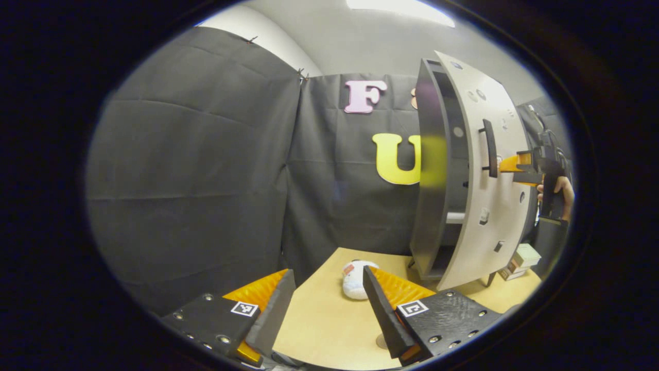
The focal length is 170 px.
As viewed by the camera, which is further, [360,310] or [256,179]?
[256,179]

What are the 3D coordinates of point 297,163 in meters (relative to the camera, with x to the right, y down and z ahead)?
(-0.200, -0.184, 1.032)

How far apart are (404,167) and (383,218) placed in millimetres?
354

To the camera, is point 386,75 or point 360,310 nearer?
point 360,310

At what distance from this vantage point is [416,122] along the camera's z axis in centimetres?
87.7

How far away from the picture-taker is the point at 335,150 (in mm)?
987

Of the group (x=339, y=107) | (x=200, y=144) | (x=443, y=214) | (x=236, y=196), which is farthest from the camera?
(x=339, y=107)

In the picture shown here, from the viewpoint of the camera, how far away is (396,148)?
882 millimetres

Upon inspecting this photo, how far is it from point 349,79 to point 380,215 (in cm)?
117.6

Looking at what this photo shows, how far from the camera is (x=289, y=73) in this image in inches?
37.59

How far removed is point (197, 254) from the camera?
50.2cm

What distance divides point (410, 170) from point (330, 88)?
35.52 inches

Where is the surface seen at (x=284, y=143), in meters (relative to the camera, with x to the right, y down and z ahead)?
(-0.289, -0.330, 1.006)

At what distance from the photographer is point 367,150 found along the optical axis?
0.94 metres

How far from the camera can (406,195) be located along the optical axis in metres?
0.85

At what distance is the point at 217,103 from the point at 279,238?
950mm

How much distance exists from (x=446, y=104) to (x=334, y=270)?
1.09 m

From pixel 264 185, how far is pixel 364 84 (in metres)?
1.08

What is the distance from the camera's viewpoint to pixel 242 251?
721 mm

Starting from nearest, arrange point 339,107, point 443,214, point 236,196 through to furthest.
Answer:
1. point 443,214
2. point 236,196
3. point 339,107

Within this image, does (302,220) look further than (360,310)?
Yes

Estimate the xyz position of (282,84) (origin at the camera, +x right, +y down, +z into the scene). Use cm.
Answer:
(-32.7, -83.1, 90.9)

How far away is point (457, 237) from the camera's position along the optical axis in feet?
1.89
